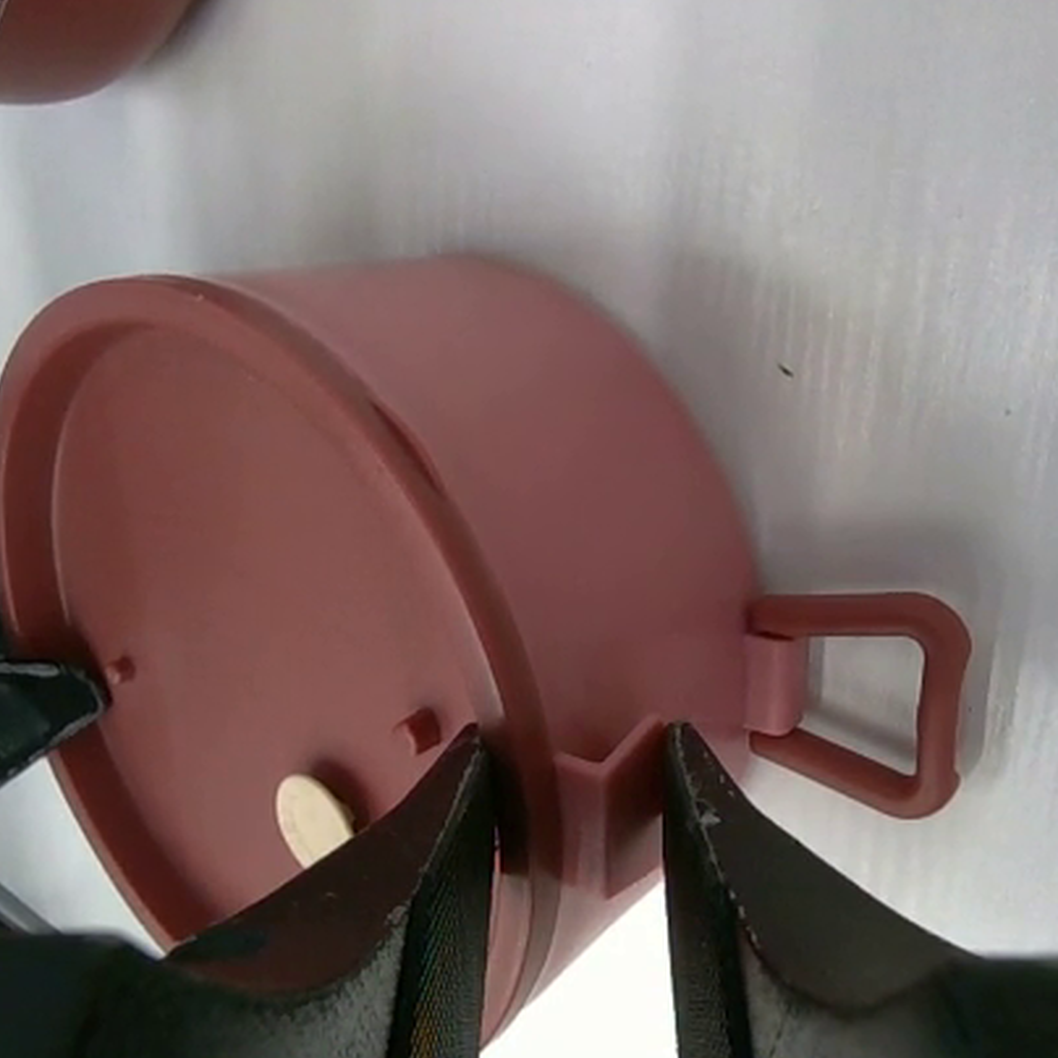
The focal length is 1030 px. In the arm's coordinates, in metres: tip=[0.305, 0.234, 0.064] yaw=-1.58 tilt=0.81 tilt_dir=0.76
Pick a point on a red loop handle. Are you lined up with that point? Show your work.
Red loop handle: at (923, 616)
Going straight down, the gripper lands at: (578, 737)
Error right in the picture ≈ 0.034 m
Error up in the picture ≈ 0.013 m
Picture right, in the arm's axes = (cos(yaw), sin(yaw)) = (cos(-1.58), sin(-1.58)) = (-0.009, -1.000)
Picture up, in the arm's axes = (-sin(yaw), cos(yaw)) = (1.000, -0.009)
Move = error right × picture right + error up × picture up = 0.034 × (-0.009, -1.000) + 0.013 × (1.000, -0.009) = (0.013, -0.034) m
Target = tip + move = (0.305, 0.234) + (0.013, -0.034) = (0.318, 0.200) m
Distance to move = √(0.013² + (-0.034)²) = 0.036 m
Lined up (within 0.02 m)? 0.036 ≥ 0.02, so no
